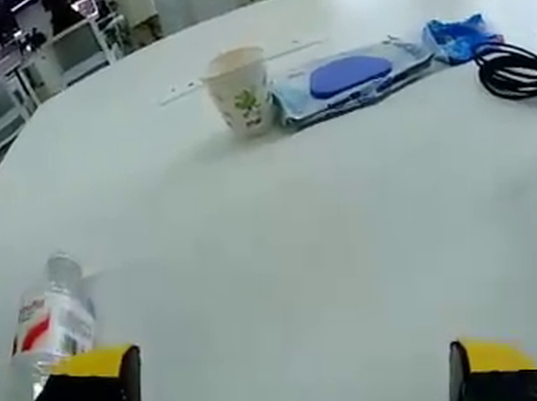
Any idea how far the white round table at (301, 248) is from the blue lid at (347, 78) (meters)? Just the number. 0.234
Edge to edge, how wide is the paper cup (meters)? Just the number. 0.058
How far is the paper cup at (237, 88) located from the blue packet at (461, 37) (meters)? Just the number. 0.340
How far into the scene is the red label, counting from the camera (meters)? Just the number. 0.174
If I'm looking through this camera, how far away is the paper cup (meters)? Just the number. 0.326
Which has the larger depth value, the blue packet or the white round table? blue packet
